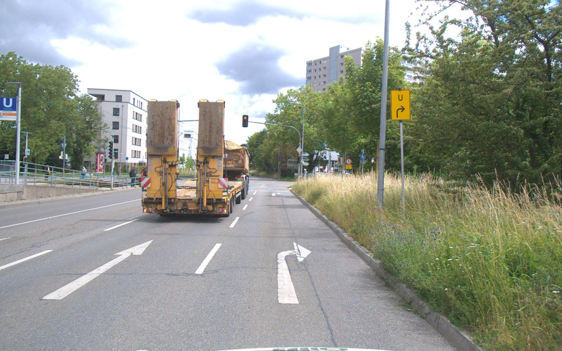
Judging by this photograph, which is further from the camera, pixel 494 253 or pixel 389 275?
pixel 389 275

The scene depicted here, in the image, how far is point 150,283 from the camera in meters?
6.47

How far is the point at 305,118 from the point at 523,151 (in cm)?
6539

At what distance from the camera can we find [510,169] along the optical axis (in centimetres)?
1053

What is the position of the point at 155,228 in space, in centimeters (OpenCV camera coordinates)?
(-348, 143, 1260)

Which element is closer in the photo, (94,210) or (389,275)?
(389,275)

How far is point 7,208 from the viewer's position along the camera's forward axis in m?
17.6

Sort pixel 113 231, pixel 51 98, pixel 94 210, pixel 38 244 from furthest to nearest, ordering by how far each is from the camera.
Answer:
1. pixel 51 98
2. pixel 94 210
3. pixel 113 231
4. pixel 38 244

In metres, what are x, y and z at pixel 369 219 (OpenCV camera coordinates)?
(1.73, 0.92, 9.75)

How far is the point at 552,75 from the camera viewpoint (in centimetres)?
1047

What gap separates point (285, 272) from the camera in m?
7.44

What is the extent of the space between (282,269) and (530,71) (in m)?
7.71

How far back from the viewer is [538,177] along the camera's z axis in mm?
10318

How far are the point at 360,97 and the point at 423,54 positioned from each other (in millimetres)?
8987

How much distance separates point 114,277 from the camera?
683 cm

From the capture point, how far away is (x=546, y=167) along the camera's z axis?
9628mm

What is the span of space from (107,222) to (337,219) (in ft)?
21.8

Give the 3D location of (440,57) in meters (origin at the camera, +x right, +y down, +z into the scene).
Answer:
(3.94, -2.80, 12.07)

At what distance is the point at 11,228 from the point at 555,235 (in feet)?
40.7

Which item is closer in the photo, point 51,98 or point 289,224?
point 289,224

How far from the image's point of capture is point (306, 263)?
8237 mm

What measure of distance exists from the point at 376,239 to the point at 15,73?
7984cm

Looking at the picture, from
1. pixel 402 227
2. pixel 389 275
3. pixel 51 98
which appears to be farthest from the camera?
pixel 51 98
